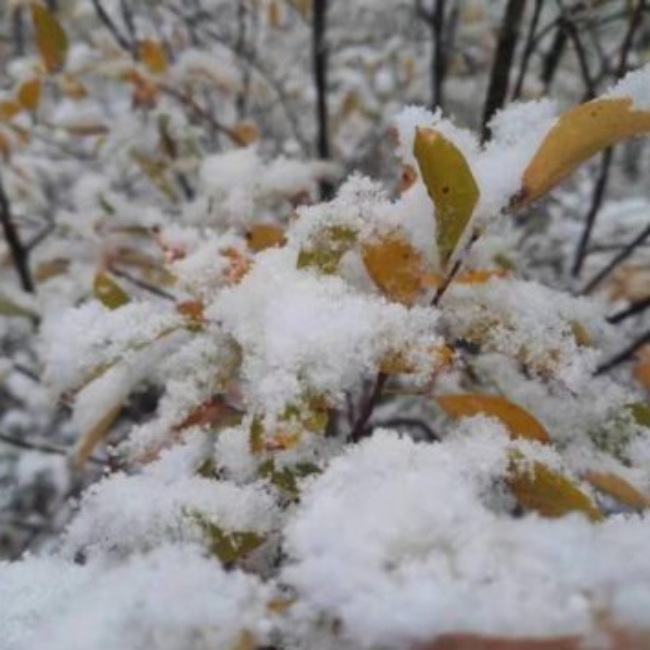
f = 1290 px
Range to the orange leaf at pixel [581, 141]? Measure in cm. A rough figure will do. 31 centimeters
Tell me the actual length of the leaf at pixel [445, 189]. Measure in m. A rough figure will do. 0.03 meters
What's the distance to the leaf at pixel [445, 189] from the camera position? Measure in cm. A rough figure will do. 32 centimeters
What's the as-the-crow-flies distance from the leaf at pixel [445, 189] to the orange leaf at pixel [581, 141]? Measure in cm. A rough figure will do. 3 centimeters
